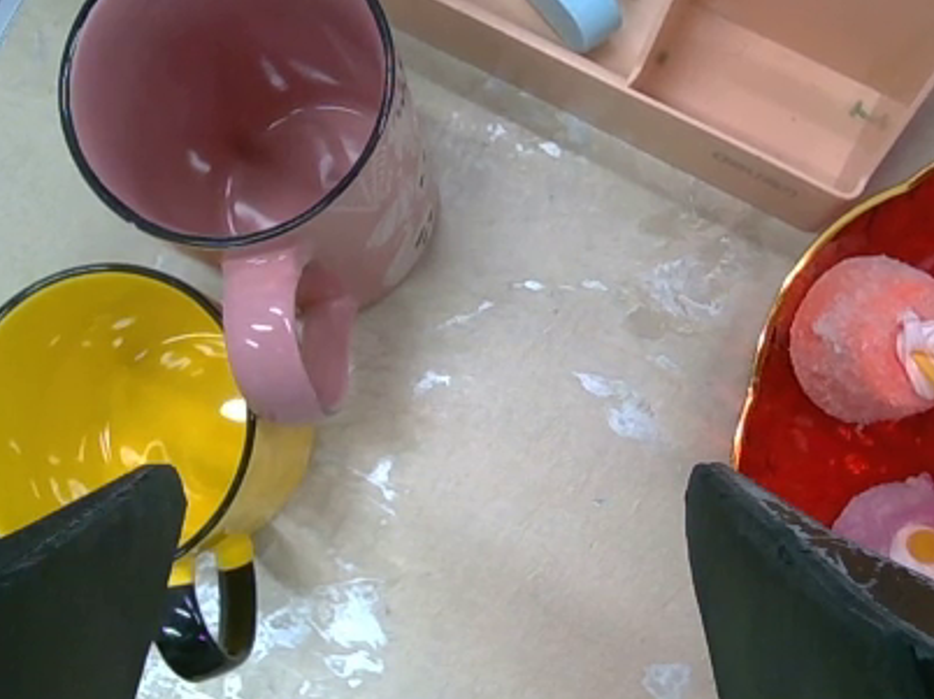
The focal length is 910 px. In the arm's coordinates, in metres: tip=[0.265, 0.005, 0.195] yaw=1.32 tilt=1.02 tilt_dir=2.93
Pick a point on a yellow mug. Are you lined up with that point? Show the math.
Yellow mug: at (94, 377)
Where the gripper would land if lowered vertically: (482, 494)
Offset right in the picture ≈ -0.132 m
Offset up in the picture ≈ 0.039 m
Picture right, in the arm's axes = (cos(yaw), sin(yaw)) = (cos(1.32), sin(1.32)) = (0.248, 0.969)
Picture up, in the arm's axes = (-sin(yaw), cos(yaw)) = (-0.969, 0.248)
Move = offset right * picture right + offset up * picture up = -0.132 * (0.248, 0.969) + 0.039 * (-0.969, 0.248) = (-0.071, -0.118) m
Target = tip + move = (0.265, 0.005) + (-0.071, -0.118) = (0.194, -0.113) m
Distance to move = sqrt((-0.071)^2 + (-0.118)^2) = 0.138 m
Lined up (within 0.02 m)? 0.138 >= 0.02, so no
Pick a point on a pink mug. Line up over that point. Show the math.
Pink mug: at (240, 121)
Where the gripper would land if lowered vertically: (482, 494)
Offset right in the picture ≈ -0.083 m
Offset up in the picture ≈ 0.126 m
Picture right, in the arm's axes = (cos(yaw), sin(yaw)) = (cos(1.32), sin(1.32)) = (0.248, 0.969)
Picture up, in the arm's axes = (-sin(yaw), cos(yaw)) = (-0.969, 0.248)
Move = offset right * picture right + offset up * picture up = -0.083 * (0.248, 0.969) + 0.126 * (-0.969, 0.248) = (-0.143, -0.049) m
Target = tip + move = (0.265, 0.005) + (-0.143, -0.049) = (0.122, -0.044) m
Distance to move = sqrt((-0.143)^2 + (-0.049)^2) = 0.151 m
Lined up before moving (within 0.02 m)? 0.151 >= 0.02, so no
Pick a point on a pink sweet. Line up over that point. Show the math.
Pink sweet: at (849, 319)
Where the gripper would land if lowered vertically: (482, 494)
Offset right in the picture ≈ 0.118 m
Offset up in the picture ≈ 0.054 m
Picture right, in the arm's axes = (cos(yaw), sin(yaw)) = (cos(1.32), sin(1.32)) = (0.248, 0.969)
Picture up, in the arm's axes = (-sin(yaw), cos(yaw)) = (-0.969, 0.248)
Move = offset right * picture right + offset up * picture up = 0.118 * (0.248, 0.969) + 0.054 * (-0.969, 0.248) = (-0.023, 0.128) m
Target = tip + move = (0.265, 0.005) + (-0.023, 0.128) = (0.242, 0.133) m
Distance to move = sqrt((-0.023)^2 + 0.128^2) = 0.130 m
Lined up before moving (within 0.02 m)? 0.130 >= 0.02, so no
